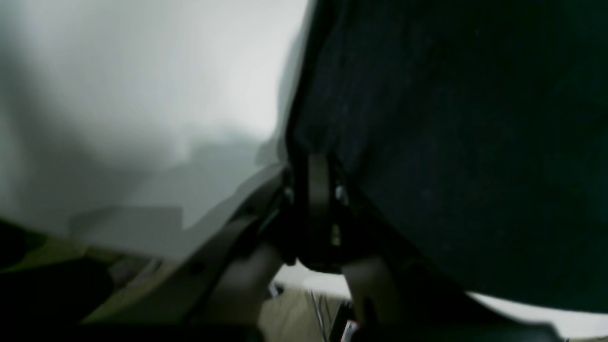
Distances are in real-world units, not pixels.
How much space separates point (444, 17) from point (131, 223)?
0.624 feet

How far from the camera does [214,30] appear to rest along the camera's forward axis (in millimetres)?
128

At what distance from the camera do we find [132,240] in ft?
0.424

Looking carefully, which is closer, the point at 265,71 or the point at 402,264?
the point at 402,264

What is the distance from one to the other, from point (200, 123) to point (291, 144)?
47 mm

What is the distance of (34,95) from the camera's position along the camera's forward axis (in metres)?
0.124

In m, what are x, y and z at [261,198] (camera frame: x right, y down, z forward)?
(-0.016, 0.009, 0.090)

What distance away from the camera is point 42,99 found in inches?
4.90

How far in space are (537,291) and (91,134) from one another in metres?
0.261

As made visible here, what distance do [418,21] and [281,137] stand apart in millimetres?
91

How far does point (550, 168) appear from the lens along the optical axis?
155mm

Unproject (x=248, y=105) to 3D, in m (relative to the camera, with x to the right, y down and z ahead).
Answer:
(-0.031, -0.034, 0.130)

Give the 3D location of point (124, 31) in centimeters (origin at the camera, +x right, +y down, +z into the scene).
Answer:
(-9.1, -7.0, 12.5)

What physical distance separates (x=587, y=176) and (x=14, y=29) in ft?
1.064

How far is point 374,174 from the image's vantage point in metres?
0.134

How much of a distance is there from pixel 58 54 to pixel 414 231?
204 mm

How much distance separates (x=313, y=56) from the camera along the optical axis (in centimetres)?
12.9

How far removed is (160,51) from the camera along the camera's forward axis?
127mm

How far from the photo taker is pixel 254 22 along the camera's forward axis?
129mm

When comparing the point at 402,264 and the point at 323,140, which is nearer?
the point at 402,264
